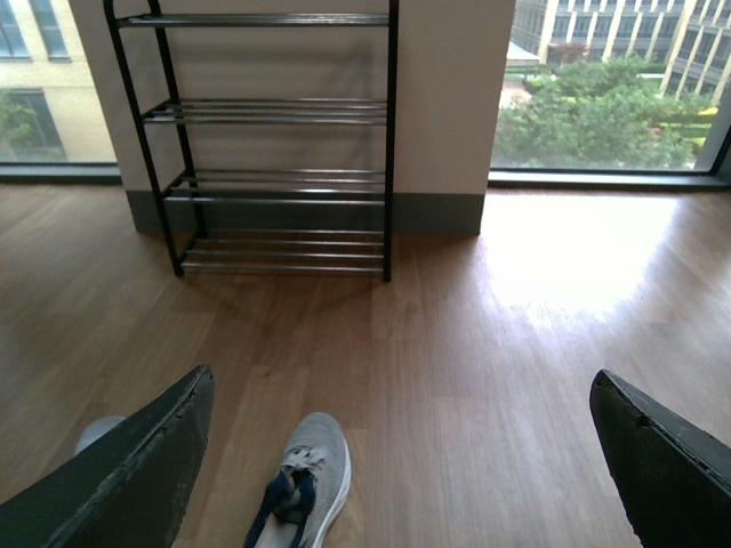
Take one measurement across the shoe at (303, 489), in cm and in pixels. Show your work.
Physical span: about 8.9 cm
Endpoints: (275, 476), (341, 506)
Span in the image = sqrt((341 - 275)^2 + (506 - 476)^2) = 72 px
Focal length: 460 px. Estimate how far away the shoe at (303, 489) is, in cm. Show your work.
Distance from the camera = focal length * physical span / span in the image = 460 * 8.9 / 72 = 56.9 cm
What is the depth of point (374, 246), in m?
1.162
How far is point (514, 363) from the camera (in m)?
0.808
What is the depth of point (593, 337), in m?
0.868
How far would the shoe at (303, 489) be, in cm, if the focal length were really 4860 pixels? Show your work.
Distance from the camera = focal length * physical span / span in the image = 4860 * 8.9 / 72 = 600.8 cm
